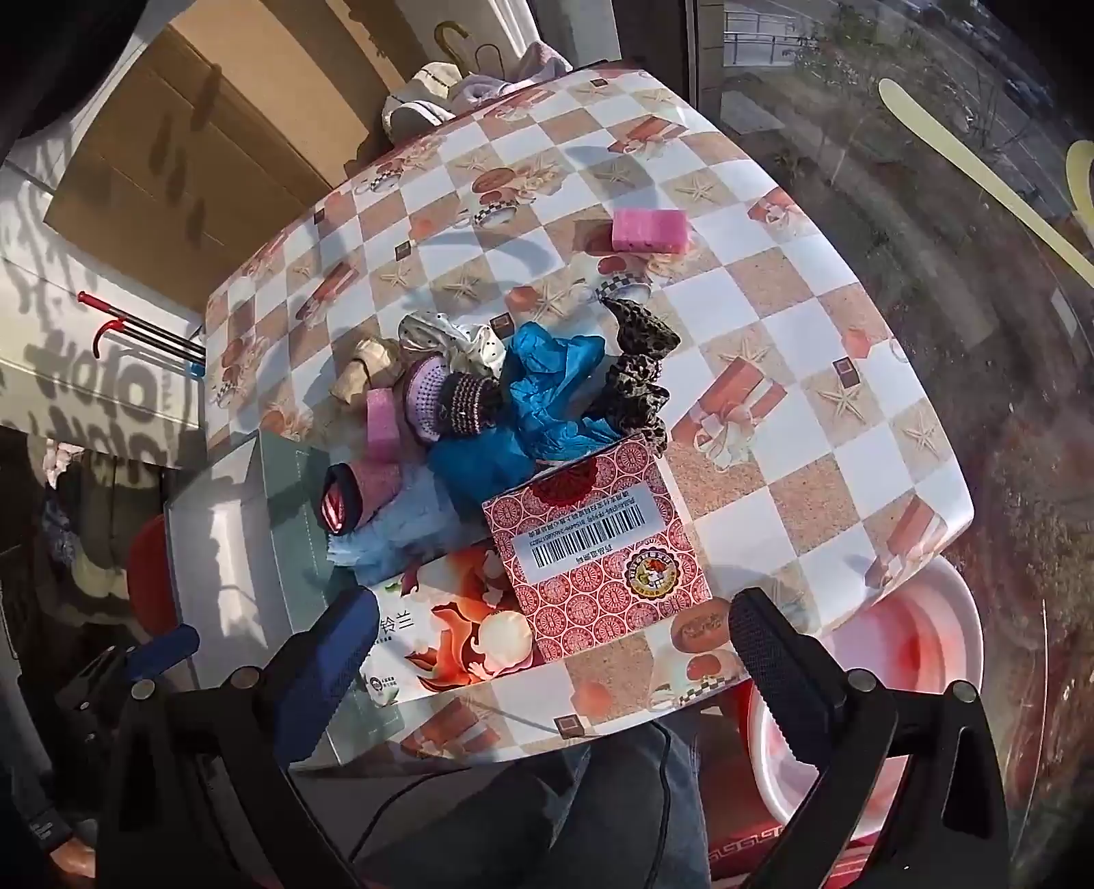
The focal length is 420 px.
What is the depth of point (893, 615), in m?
0.447
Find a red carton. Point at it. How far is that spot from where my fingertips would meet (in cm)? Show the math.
Where the fingertips would meet: pixel (555, 583), depth ≈ 12.9 cm
Red carton: pixel (594, 548), depth ≈ 17.1 cm
Forward = object depth - fingertip depth = 17.1 - 12.9 = 4.2 cm
Right of the fingertips ≈ 1.7 cm
Down from the fingertips ≈ -0.3 cm
Total distance = √(forward² + right² + down²) = √(4.2² + 1.7² + (-0.3)²) = 4.5 cm
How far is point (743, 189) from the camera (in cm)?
33.9
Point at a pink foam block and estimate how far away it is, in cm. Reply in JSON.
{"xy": [640, 230], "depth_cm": 33.6}
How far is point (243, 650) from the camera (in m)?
0.361
